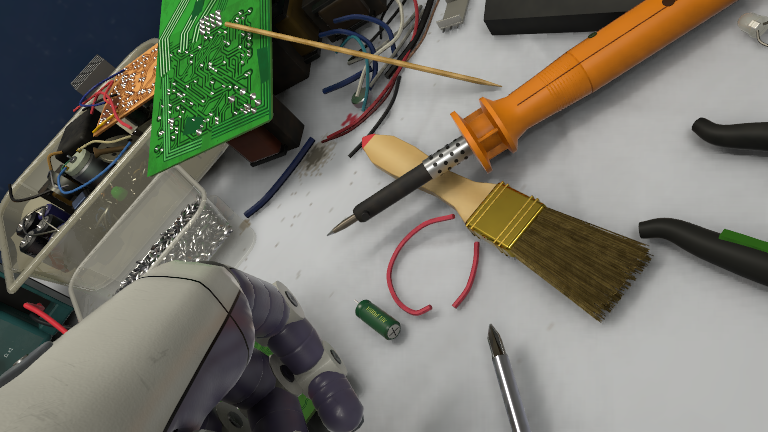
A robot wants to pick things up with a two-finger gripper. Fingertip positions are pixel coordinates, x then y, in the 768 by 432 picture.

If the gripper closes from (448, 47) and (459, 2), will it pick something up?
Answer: Yes

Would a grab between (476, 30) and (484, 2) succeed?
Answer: No

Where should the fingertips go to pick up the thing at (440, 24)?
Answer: [[447, 39], [455, 11]]

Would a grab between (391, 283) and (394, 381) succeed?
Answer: No

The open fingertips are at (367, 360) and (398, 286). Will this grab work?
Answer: Yes

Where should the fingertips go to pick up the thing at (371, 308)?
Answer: [[361, 352], [402, 292]]

